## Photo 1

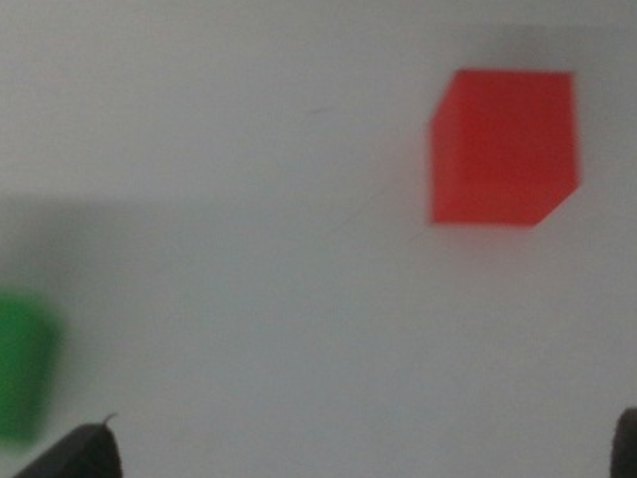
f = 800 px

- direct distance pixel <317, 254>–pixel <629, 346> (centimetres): 14.4
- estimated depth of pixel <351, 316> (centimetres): 34.6
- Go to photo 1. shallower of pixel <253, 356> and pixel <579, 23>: pixel <253, 356>
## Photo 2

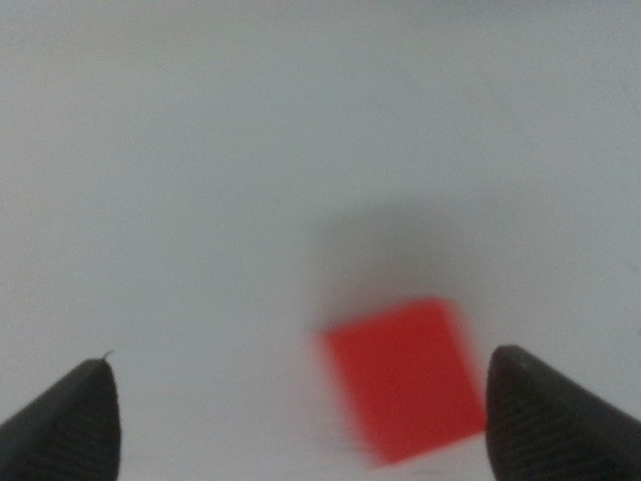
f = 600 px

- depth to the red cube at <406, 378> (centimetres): 24.2
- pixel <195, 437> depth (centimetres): 26.6
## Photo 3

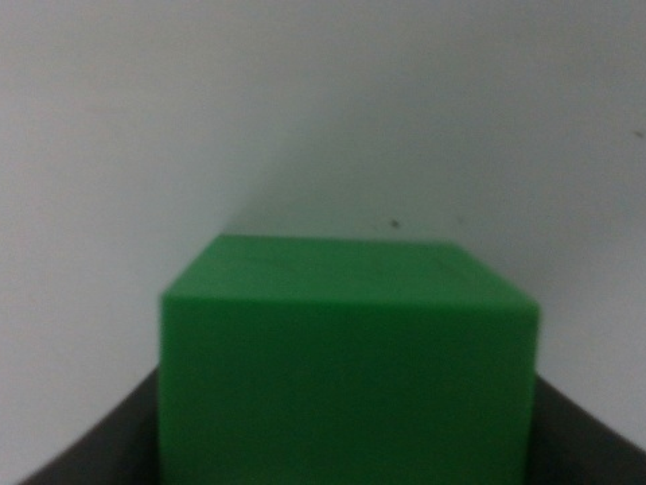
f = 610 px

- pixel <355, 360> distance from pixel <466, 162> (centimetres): 6.4
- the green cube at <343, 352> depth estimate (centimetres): 8.9
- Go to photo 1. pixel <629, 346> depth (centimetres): 34.8
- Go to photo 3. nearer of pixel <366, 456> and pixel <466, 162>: pixel <366, 456>
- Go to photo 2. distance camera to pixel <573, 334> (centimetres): 27.9
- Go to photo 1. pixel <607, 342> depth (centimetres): 34.8
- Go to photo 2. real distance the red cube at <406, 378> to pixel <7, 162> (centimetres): 20.1
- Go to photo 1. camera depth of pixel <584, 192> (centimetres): 36.8
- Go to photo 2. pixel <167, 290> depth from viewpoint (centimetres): 27.0
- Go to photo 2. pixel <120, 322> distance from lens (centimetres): 26.8
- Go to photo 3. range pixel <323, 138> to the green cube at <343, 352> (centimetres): 5.9
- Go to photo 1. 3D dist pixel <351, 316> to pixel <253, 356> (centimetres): 4.5
